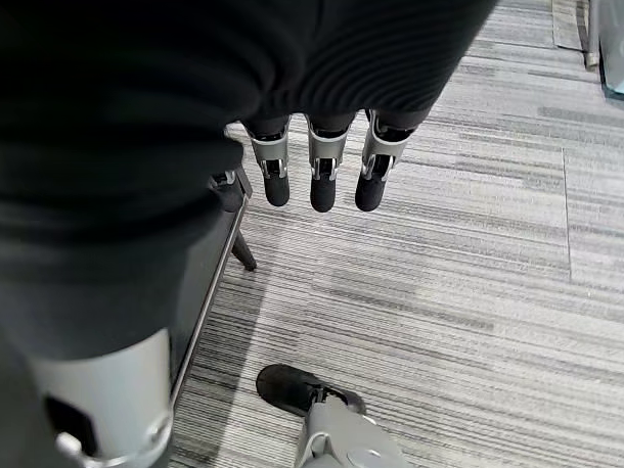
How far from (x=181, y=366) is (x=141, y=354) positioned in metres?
0.296

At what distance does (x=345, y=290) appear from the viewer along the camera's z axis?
1.909 ft

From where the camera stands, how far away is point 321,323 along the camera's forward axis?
1.833 feet

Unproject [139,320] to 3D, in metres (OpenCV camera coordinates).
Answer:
(-0.033, 0.017, 0.061)

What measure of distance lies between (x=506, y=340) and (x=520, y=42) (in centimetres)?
71.3

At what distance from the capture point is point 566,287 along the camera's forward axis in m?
0.567

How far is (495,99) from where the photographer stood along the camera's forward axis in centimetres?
74.7

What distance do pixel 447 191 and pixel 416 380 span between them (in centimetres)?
36.3

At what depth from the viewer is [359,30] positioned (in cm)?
6.4

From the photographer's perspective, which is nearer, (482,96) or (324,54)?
(324,54)

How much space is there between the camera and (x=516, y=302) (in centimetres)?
56.0

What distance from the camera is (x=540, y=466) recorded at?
18.12 inches

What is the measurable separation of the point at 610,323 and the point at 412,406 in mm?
356

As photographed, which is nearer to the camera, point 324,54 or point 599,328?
point 324,54

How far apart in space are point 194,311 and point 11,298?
31.2cm

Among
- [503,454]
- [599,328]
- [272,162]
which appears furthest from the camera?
[599,328]

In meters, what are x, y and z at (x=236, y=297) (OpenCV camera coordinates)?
(-0.139, 0.119, 0.585)

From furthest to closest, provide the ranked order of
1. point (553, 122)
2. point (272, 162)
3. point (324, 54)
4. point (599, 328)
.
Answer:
1. point (553, 122)
2. point (599, 328)
3. point (272, 162)
4. point (324, 54)

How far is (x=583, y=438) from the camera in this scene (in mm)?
472

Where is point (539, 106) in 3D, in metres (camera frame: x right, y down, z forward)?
(0.489, -0.272, 0.734)

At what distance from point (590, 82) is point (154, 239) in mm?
1009

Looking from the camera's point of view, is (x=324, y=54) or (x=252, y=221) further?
(x=252, y=221)

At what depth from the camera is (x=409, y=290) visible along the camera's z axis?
57.7 cm
